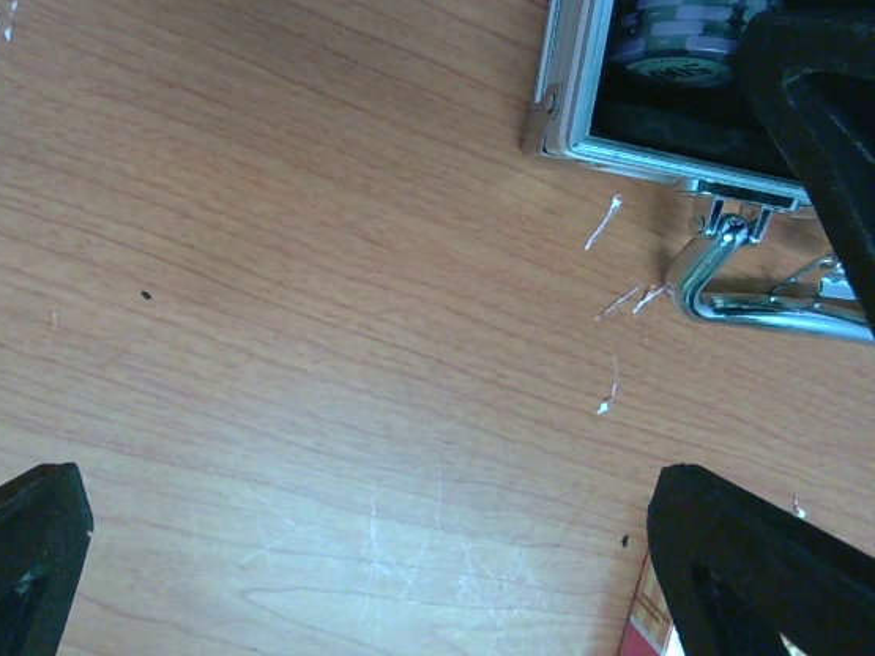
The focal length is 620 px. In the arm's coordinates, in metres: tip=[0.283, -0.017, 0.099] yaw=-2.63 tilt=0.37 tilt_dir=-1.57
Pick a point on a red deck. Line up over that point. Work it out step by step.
Red deck: pixel (650, 617)
Going straight down, the gripper lands at: (314, 364)
Offset right in the image ~ 0.109 m
Offset up in the image ~ -0.088 m
Image right, in the arm's axes = (cos(yaw), sin(yaw)) = (cos(-2.63), sin(-2.63)) = (-0.872, -0.490)
Image up, in the arm's axes = (-sin(yaw), cos(yaw)) = (0.490, -0.872)
Move = offset right * image right + offset up * image up = 0.109 * (-0.872, -0.490) + (-0.088) * (0.490, -0.872) = (-0.138, 0.023) m
New position = tip + move = (0.283, -0.017) + (-0.138, 0.023) = (0.145, 0.006) m
Length of the move = sqrt((-0.138)**2 + 0.023**2) = 0.140 m
Lined up before the move (within 0.02 m)? 0.140 >= 0.02, so no
